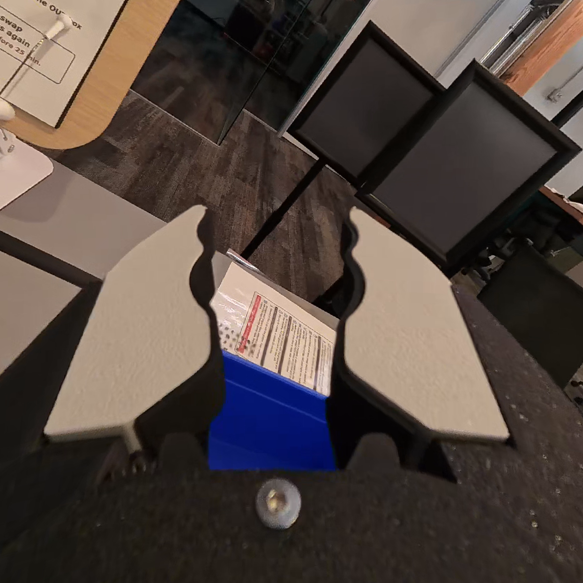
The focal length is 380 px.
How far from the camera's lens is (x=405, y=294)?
0.090 metres

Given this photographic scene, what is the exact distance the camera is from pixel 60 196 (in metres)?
0.445

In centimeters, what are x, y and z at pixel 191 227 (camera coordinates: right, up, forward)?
(-3.0, 2.0, 10.9)

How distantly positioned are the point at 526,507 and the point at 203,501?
0.145ft

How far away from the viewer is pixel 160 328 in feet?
0.261

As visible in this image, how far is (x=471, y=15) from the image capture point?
3.190 meters

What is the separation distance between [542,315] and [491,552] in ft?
3.718

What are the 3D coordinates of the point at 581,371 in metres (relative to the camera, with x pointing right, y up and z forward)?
(3.417, -0.874, 4.754)

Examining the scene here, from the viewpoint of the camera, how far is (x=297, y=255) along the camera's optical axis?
232.1cm

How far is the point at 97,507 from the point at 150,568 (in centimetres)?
1.0

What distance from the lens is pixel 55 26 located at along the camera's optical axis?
25.7 cm

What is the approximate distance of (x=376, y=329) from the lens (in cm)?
8.2

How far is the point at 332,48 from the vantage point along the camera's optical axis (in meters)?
3.385

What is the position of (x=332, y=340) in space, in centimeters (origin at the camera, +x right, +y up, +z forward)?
(6.4, -7.1, 62.2)

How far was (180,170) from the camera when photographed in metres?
2.110
